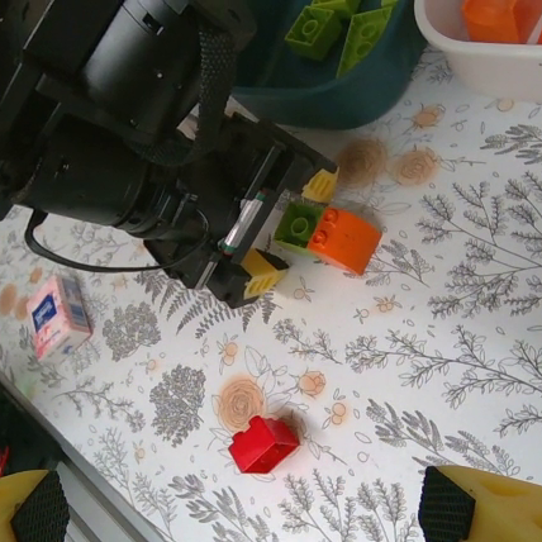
- If a tool sweeps the orange oblong plastic brick at (508, 22) rightward in the camera image, does the orange oblong plastic brick at (508, 22) get closer to the red lego at (257, 448)?
- no
- Someone behind the camera has a finger on the red lego at (257, 448). Should I tell them to slide it right or left to reach the orange oblong plastic brick at (508, 22)?
- right
